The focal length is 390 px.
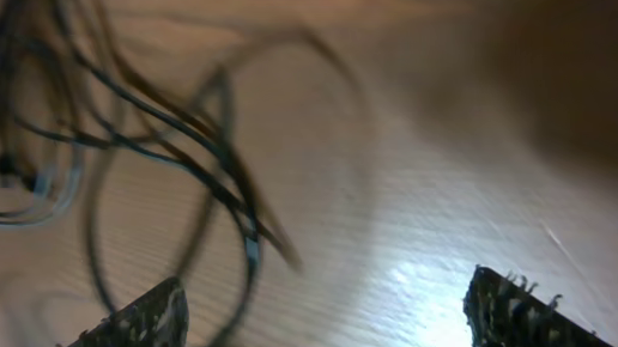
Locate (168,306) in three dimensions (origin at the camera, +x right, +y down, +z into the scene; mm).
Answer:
(-33, 31, 91)

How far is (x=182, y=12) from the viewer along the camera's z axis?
0.205 metres

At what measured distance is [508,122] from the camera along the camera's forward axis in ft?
0.430

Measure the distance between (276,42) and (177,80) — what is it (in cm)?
6.9

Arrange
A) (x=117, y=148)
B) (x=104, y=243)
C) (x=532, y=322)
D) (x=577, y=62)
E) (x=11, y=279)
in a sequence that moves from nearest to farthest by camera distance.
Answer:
(x=532, y=322)
(x=577, y=62)
(x=117, y=148)
(x=104, y=243)
(x=11, y=279)

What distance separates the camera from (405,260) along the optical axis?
6.22 inches

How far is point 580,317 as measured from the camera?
12.7cm

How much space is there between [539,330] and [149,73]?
224 mm

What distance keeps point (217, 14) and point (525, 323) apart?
0.601 feet

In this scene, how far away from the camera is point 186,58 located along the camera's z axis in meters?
0.208

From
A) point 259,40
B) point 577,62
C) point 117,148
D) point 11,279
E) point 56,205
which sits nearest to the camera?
point 577,62

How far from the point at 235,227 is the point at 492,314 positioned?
14.5 centimetres

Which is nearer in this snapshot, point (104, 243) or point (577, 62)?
point (577, 62)

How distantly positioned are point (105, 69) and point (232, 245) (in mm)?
143

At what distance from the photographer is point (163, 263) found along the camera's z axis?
0.244 m

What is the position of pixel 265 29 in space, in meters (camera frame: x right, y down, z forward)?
(-0.020, -0.067, 0.179)

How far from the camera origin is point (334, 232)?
0.571 ft

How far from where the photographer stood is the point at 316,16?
16.4cm

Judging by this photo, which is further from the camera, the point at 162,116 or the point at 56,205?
the point at 56,205

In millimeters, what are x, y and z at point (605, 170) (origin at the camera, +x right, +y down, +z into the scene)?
(93, -1, 118)

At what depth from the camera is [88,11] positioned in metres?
0.250
